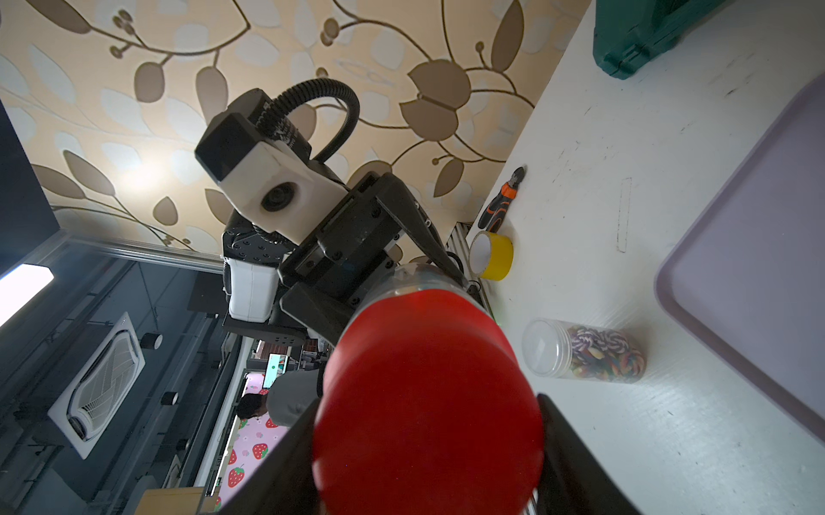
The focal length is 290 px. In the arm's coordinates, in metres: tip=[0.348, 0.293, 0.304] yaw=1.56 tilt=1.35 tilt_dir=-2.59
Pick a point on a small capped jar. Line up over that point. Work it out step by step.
Small capped jar: at (589, 352)
Where the gripper would land: (821, 423)
Error right in the image ≈ -0.105 m
Error up in the image ≈ 0.058 m
Image right, in the arm's axes = (cos(yaw), sin(yaw)) = (cos(1.56), sin(1.56)) = (0.011, 1.000)
Image up, in the arm's axes = (-sin(yaw), cos(yaw)) = (-1.000, 0.011)
Move = error right × image right + error up × image up = -0.105 × (0.011, 1.000) + 0.058 × (-1.000, 0.011) = (-0.059, -0.104) m
Goal = tip + move = (0.348, 0.293) + (-0.059, -0.104) = (0.289, 0.189) m
Length of the move = √((-0.059)² + (-0.104)²) = 0.120 m
Already lined up (within 0.02 m)? 0.120 ≥ 0.02, so no
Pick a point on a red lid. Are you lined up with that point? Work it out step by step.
Red lid: at (429, 392)
Where the gripper would land: (821, 423)
Error right in the image ≈ 0.028 m, ignoring height (the point only appears left of the landing spot because of the viewpoint)
Error up in the image ≈ 0.004 m
Image right, in the arm's axes = (cos(yaw), sin(yaw)) = (cos(1.56), sin(1.56)) = (0.011, 1.000)
Image up, in the arm's axes = (-sin(yaw), cos(yaw)) = (-1.000, 0.011)
Move = error right × image right + error up × image up = 0.028 × (0.011, 1.000) + 0.004 × (-1.000, 0.011) = (-0.004, 0.028) m
Goal = tip + move = (0.348, 0.293) + (-0.004, 0.028) = (0.344, 0.321) m
Length of the move = √((-0.004)² + 0.028²) = 0.028 m
Lined up (within 0.02 m)? 0.028 ≥ 0.02, so no
